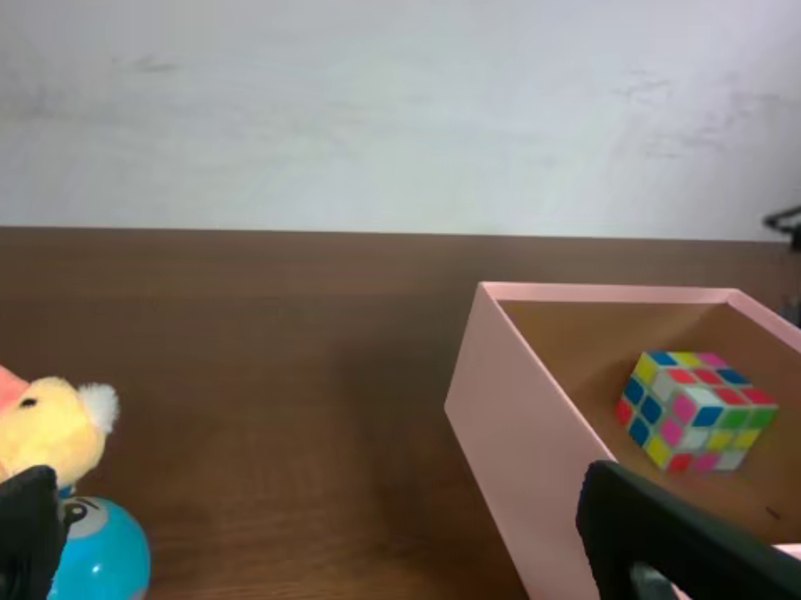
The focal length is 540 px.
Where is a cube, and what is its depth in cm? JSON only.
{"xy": [695, 414], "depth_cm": 32.9}
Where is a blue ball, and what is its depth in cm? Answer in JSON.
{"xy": [104, 565], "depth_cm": 20.8}
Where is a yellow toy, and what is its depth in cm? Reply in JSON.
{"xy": [45, 417], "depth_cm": 23.8}
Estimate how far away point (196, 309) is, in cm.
47.3
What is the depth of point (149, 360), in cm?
40.4
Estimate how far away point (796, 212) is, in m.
0.416
